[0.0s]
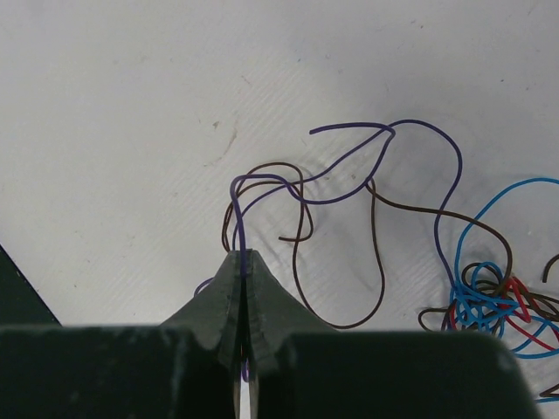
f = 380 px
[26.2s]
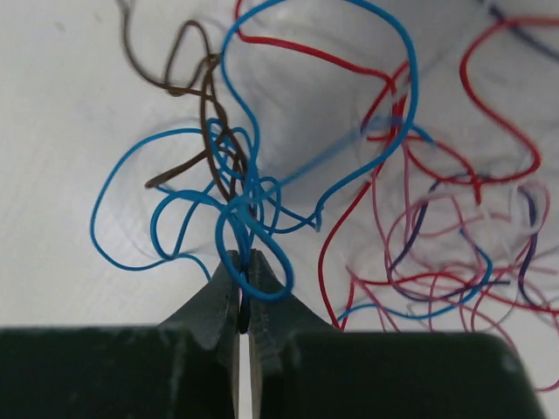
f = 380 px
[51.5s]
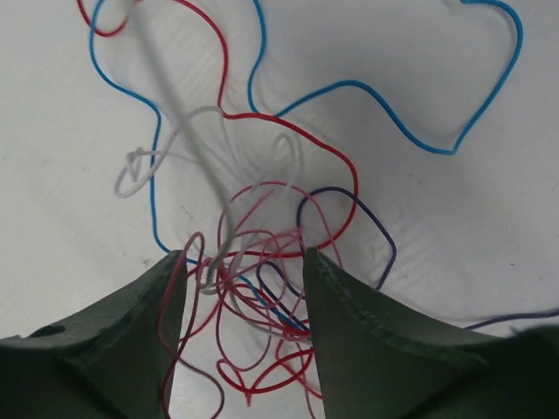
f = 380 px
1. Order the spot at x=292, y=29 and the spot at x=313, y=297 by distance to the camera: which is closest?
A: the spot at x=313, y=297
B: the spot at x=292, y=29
A
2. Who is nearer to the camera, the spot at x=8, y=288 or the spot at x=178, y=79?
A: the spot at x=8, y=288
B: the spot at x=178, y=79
B
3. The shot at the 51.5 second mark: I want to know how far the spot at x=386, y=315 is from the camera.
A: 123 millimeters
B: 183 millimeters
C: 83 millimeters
C
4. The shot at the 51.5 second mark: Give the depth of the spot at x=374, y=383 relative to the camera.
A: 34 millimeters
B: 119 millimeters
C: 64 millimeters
C
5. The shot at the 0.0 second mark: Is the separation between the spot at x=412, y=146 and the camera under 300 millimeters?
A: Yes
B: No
A
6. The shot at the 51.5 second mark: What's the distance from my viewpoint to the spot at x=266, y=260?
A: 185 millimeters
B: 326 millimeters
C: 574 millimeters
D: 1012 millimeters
A
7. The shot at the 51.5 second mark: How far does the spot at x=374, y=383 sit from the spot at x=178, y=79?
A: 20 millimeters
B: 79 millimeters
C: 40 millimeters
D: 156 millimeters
D
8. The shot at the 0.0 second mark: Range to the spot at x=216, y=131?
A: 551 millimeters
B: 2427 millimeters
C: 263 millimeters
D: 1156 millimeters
C
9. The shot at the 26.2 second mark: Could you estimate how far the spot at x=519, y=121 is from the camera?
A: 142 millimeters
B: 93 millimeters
A
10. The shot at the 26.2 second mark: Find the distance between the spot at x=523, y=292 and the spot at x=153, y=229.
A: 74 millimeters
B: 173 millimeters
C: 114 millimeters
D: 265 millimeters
B
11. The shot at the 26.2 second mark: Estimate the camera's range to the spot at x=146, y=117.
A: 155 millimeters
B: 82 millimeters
A
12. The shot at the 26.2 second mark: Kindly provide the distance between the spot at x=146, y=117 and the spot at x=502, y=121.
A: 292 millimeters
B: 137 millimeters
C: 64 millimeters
B
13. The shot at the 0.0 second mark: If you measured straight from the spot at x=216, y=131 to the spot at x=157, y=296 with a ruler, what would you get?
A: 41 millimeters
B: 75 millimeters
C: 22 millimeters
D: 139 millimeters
D
